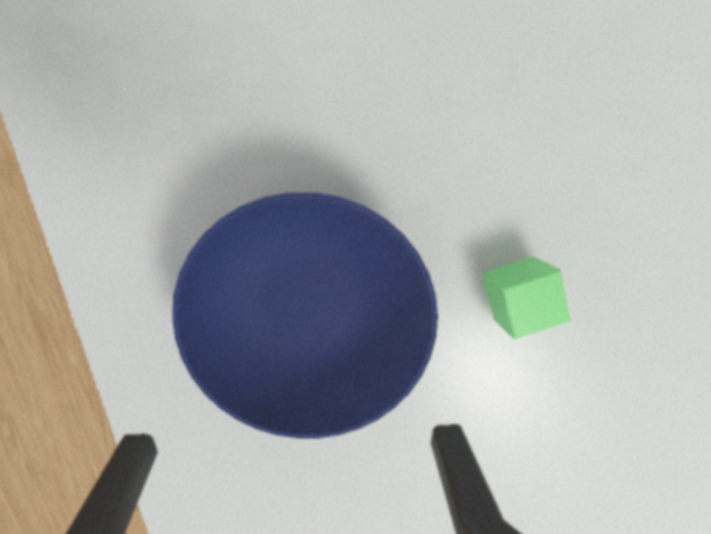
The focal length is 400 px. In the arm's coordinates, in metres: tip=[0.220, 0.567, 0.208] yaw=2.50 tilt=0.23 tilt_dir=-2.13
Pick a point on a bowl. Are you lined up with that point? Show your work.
Bowl: at (305, 315)
Where the gripper would land: (314, 290)
Gap right in the image ≈ -0.007 m
Gap up in the image ≈ -0.016 m
Image right, in the arm's axes = (cos(yaw), sin(yaw)) = (cos(2.50), sin(2.50)) = (-0.801, 0.598)
Image up, in the arm's axes = (-sin(yaw), cos(yaw)) = (-0.598, -0.801)
Move = gap right × image right + gap up × image up = -0.007 × (-0.801, 0.598) + (-0.016) × (-0.598, -0.801) = (0.015, 0.009) m
Target = tip + move = (0.220, 0.567) + (0.015, 0.009) = (0.235, 0.576) m
Distance to move = √(0.015² + 0.009²) = 0.017 m
Lined up (within 0.02 m)? 0.017 < 0.02, so yes
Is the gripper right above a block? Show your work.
Block: at (526, 296)
Where the gripper would land: (314, 290)
Gap right in the image ≈ 0.118 m
Gap up in the image ≈ 0.004 m
Image right, in the arm's axes = (cos(yaw), sin(yaw)) = (cos(2.50), sin(2.50)) = (-0.801, 0.598)
Image up, in the arm's axes = (-sin(yaw), cos(yaw)) = (-0.598, -0.801)
Move = gap right × image right + gap up × image up = 0.118 × (-0.801, 0.598) + 0.004 × (-0.598, -0.801) = (-0.097, 0.067) m
Target = tip + move = (0.220, 0.567) + (-0.097, 0.067) = (0.123, 0.634) m
Distance to move = √((-0.097)² + 0.067²) = 0.118 m
Lined up (within 0.02 m)? 0.118 ≥ 0.02, so no
